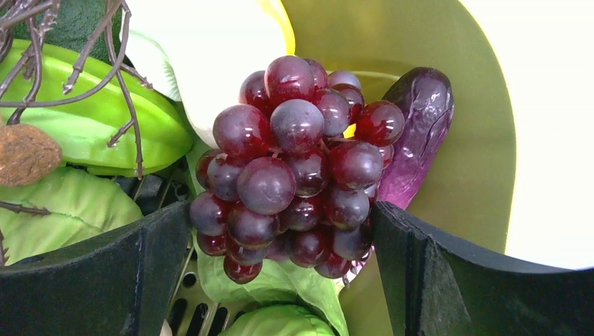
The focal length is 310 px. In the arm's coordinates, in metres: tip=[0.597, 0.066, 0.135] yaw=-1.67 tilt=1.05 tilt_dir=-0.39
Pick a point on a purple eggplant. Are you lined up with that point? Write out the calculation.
Purple eggplant: pixel (419, 94)
Going straight down, the gripper lands at: (280, 206)
Offset right in the image ≈ 0.070 m
Offset up in the image ≈ 0.059 m
Image right, in the arm's axes = (cos(yaw), sin(yaw)) = (cos(-1.67), sin(-1.67)) = (-0.099, -0.995)
Image up, in the arm's axes = (-sin(yaw), cos(yaw)) = (0.995, -0.099)
Move = offset right · image right + offset up · image up = 0.070 · (-0.099, -0.995) + 0.059 · (0.995, -0.099) = (0.052, -0.075) m
Goal = tip + move = (0.597, 0.066) + (0.052, -0.075) = (0.649, -0.009) m
Length of the move = √(0.052² + (-0.075)²) = 0.091 m
Lined up (within 0.02 m)? 0.091 ≥ 0.02, so no
